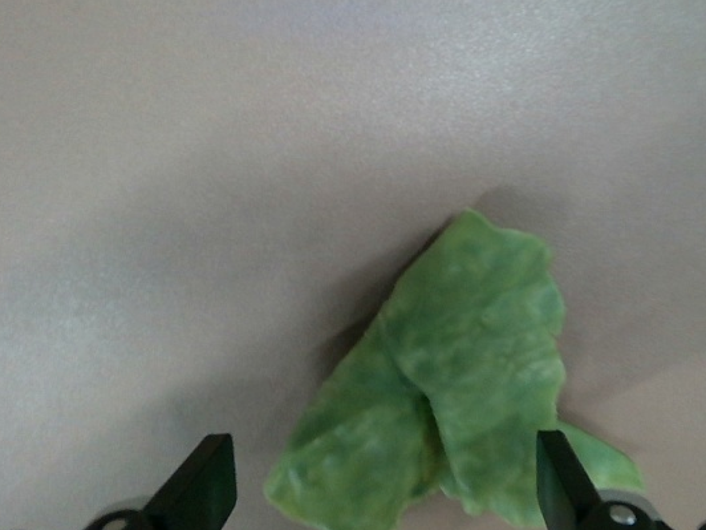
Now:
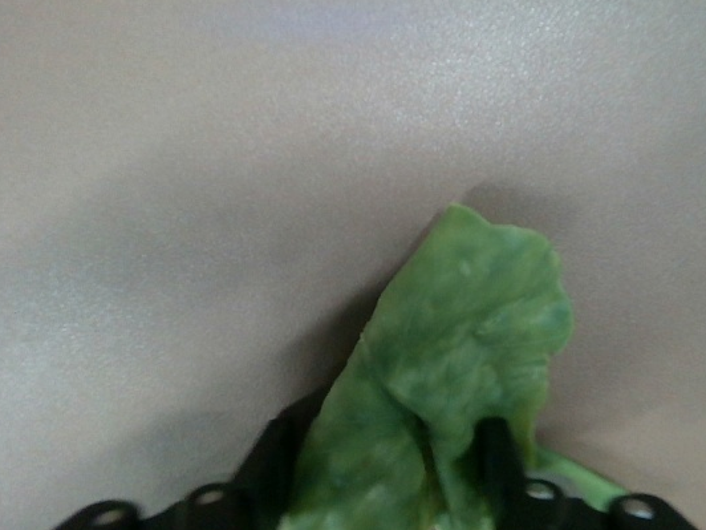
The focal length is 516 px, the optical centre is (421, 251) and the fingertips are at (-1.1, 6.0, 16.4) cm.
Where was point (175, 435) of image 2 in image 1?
[203, 399]
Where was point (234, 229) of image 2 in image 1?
[256, 220]
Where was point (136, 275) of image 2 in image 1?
[171, 259]
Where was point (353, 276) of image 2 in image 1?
[359, 262]
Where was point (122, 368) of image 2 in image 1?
[158, 340]
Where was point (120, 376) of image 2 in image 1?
[156, 347]
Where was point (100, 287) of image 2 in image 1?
[140, 269]
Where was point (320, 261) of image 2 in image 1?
[330, 248]
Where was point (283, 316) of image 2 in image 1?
[298, 296]
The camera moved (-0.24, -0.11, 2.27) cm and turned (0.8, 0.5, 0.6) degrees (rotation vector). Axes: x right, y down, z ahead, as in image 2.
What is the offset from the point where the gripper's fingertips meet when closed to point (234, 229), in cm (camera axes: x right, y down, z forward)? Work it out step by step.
In image 1: (256, 220)
Lens distortion: small
Without the rotation = (256, 220) rotated by (-0.8, -0.5, -0.6) degrees = (251, 229)
Shift in x = 251 - 234 = 17 px
Pixels from centre = 251 - 421 = -170 px
Depth = (focal length * move right - pixels from centre * move ahead) / shift = (516 * (-0.24) - (-170) * 2.27) / 17 = (-123.84 - (-385.9)) / 17 = 262.06 / 17 = 15.4 cm
Right of the camera = (x - centre x) * depth / focal length = (234 - 421) * 15.4 / 516 = -5.6 cm
Down from the camera = (y - centre y) * depth / focal length = (229 - 251) * 15.4 / 516 = -0.7 cm
From the fingertips = (right, down, depth) - fingertips = (-5.6, -0.7, 15.4) - (-1.1, 6.0, 16.4) = (-4.5, -6.7, -1.0) cm
Between the fingers? no
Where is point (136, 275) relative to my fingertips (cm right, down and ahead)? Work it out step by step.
In image 1: (171, 259)
Lens distortion: small, but there's too little parallax to triangulate reliably
Estimated depth ≈ 14.6 cm
Right of the camera = (x - centre x) * depth / focal length = (136 - 421) * 14.6 / 516 = -8.1 cm
Down from the camera = (y - centre y) * depth / focal length = (275 - 251) * 14.6 / 516 = 0.7 cm
From the fingertips = (right, down, depth) - fingertips = (-8.1, 0.7, 14.6) - (-1.1, 6.0, 16.4) = (-7.0, -5.3, -1.8) cm
Between the fingers? no
